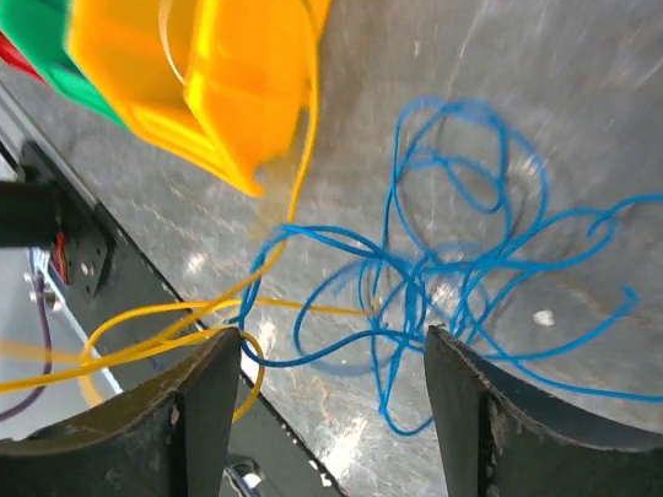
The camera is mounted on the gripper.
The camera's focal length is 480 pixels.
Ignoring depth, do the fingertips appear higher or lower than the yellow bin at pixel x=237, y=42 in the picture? Lower.
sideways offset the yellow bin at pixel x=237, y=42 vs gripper 4.1 cm left.
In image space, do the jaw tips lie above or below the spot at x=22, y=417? Above.
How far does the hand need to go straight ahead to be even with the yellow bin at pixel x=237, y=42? 13.6 cm.
